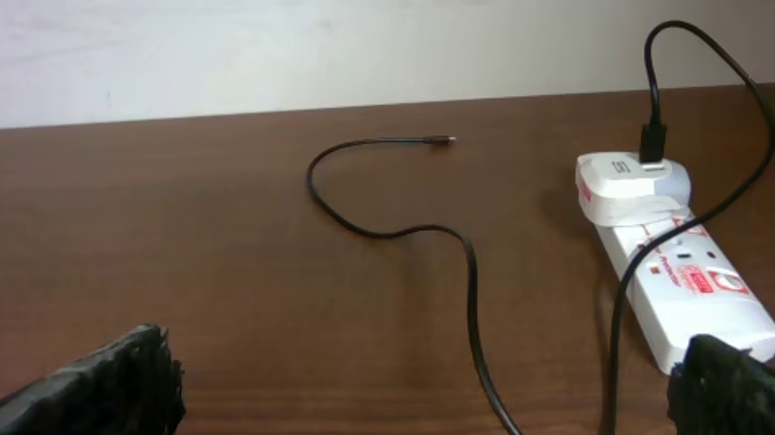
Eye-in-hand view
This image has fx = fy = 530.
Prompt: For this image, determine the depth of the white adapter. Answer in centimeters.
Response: 29.9 cm

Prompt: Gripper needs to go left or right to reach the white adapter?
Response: Right

